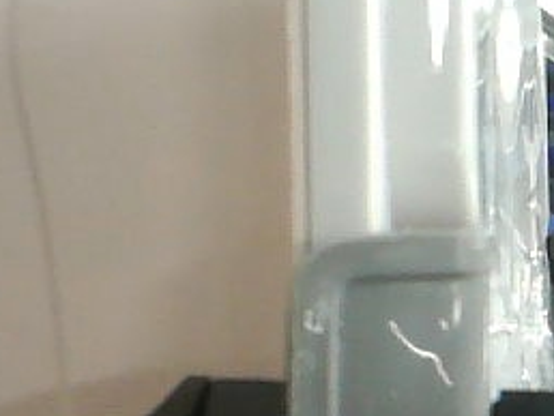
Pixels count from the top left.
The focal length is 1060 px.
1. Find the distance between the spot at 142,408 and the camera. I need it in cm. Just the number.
12.9
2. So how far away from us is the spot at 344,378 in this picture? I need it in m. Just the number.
0.092
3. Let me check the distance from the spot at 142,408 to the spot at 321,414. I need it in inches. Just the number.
1.7
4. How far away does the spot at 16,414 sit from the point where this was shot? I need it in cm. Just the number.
14.1
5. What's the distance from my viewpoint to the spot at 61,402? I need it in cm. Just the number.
13.6
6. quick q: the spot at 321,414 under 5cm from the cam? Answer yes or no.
no
